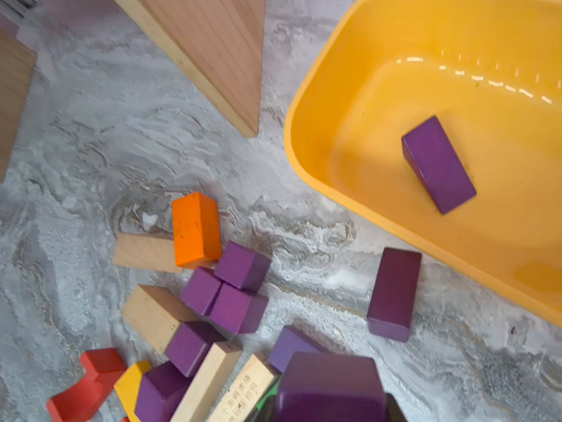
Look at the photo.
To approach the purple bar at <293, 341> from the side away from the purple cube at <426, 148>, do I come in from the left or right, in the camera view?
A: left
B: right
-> A
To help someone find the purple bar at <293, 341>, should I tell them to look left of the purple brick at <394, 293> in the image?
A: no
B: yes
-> B
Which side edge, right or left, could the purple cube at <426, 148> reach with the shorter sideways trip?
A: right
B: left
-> A
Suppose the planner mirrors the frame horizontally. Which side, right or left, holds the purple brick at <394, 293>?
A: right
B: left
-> B
